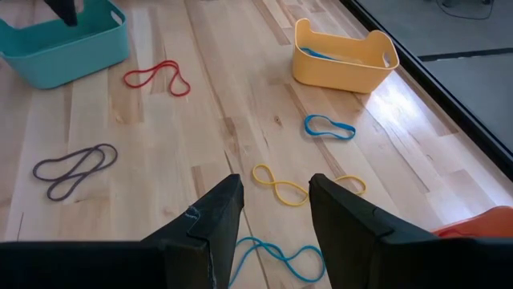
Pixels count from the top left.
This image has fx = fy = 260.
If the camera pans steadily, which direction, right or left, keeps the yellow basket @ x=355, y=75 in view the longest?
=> Right.
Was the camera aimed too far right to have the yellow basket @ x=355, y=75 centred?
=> No.
